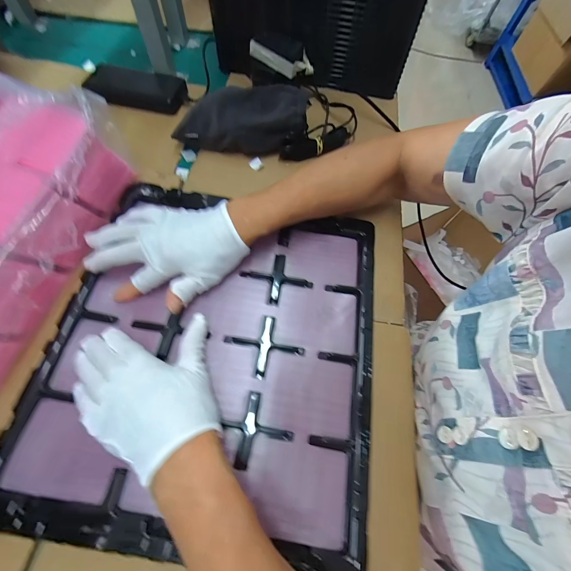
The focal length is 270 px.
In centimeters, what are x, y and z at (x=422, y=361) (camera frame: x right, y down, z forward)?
(14.0, 7.7, 27.7)

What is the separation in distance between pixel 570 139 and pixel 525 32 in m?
2.135

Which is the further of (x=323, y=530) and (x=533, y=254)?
(x=323, y=530)

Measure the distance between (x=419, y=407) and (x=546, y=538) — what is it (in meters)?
0.132

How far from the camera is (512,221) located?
249mm

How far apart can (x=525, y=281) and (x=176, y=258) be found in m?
0.310

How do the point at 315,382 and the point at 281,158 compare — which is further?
the point at 281,158

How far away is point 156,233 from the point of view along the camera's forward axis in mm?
295

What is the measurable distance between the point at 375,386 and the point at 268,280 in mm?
167

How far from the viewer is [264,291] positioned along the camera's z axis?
1.067 ft

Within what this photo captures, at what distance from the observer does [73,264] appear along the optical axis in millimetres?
317

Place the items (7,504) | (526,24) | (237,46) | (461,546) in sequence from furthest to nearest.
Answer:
(526,24)
(237,46)
(7,504)
(461,546)

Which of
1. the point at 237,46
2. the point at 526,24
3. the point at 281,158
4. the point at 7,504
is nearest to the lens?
the point at 7,504

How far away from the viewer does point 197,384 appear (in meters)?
0.249

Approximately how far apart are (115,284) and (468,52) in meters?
2.511

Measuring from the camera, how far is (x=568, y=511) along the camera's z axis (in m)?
0.144

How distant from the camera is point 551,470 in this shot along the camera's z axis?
15.6cm

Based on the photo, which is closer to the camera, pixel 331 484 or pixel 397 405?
pixel 331 484

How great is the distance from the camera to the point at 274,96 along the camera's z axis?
392 millimetres

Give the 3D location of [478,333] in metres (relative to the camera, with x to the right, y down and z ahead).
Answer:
(0.165, 0.041, 0.231)

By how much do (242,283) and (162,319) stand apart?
9.9cm

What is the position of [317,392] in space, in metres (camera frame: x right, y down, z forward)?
(0.033, 0.110, 0.280)

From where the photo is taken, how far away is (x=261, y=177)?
40.6 centimetres
